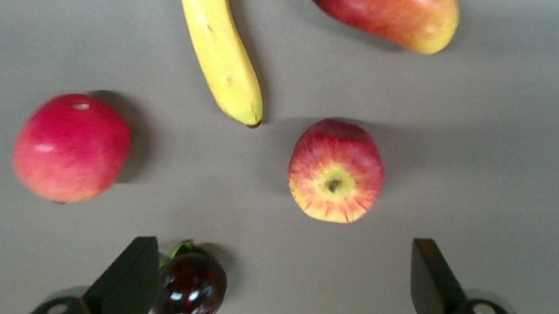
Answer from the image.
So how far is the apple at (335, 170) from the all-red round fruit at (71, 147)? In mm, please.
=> Just about 182 millimeters.
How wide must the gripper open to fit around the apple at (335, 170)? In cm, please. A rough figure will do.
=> Something like 6 centimeters.
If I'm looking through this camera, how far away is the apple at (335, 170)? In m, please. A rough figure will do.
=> Looks like 0.29 meters.
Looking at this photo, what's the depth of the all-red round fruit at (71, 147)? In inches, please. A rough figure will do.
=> Around 12 inches.
